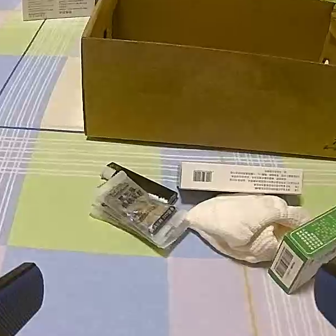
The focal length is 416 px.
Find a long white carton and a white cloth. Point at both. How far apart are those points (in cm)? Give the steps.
Long white carton: pixel (242, 177), depth ~ 40.6 cm
White cloth: pixel (244, 225), depth ~ 34.8 cm
Difference across the image ~ 3.9 cm
Depth difference = 40.6 - 34.8 = 5.8 cm
Straight-line distance = sqrt(difference across the image**2 + depth difference**2) = sqrt(3.9**2 + 5.8**2) = 7.0 cm
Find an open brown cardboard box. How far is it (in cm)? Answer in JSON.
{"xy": [230, 91], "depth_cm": 42.7}
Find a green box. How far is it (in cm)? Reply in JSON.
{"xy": [328, 239], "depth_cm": 33.1}
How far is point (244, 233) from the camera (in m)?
0.346
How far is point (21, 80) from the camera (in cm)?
54.7
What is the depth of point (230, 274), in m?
0.362
